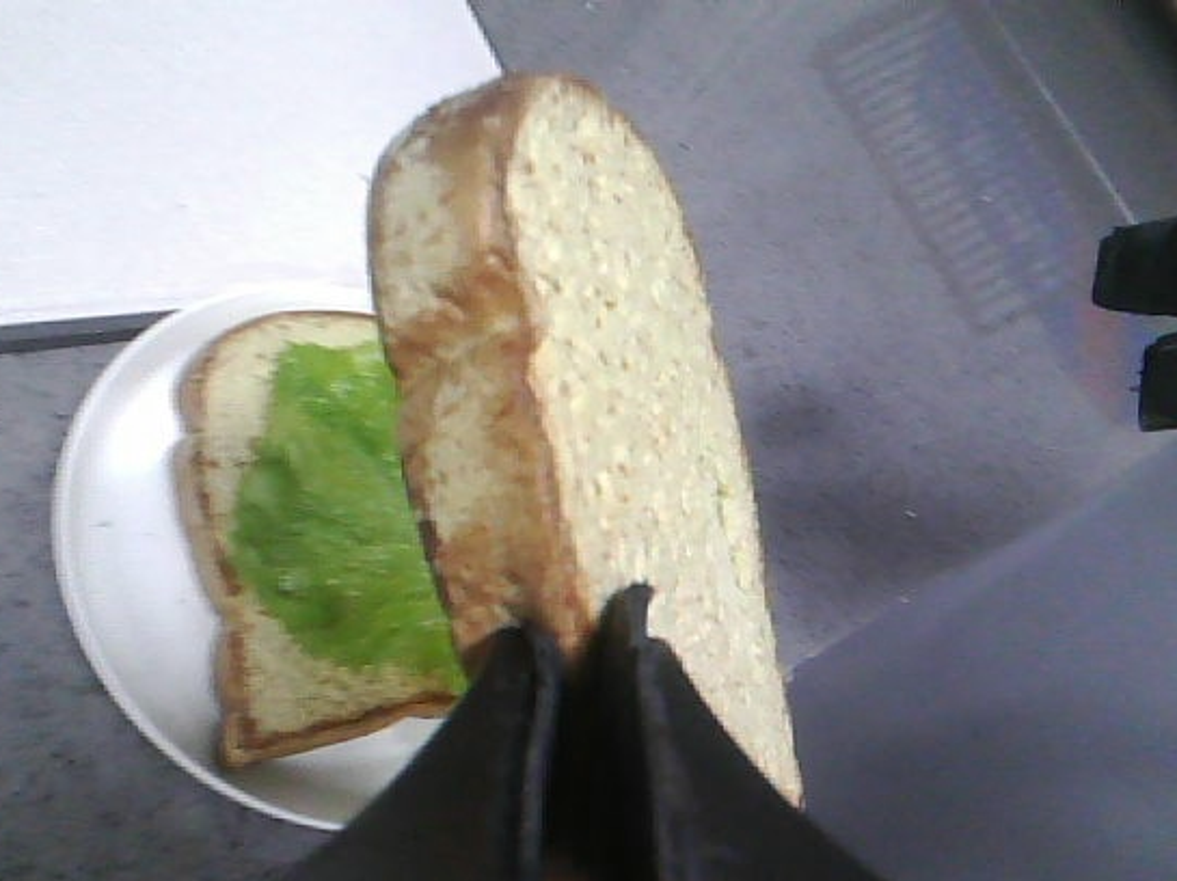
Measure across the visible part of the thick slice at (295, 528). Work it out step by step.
Real span ~ 13.6 cm
Endpoints: (247, 324), (344, 738)
Span in pixels = sqrt((344 - 247)**2 + (738 - 324)**2) = 425 px
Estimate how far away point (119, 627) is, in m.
0.292
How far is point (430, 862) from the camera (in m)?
0.072
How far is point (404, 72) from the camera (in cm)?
46.8
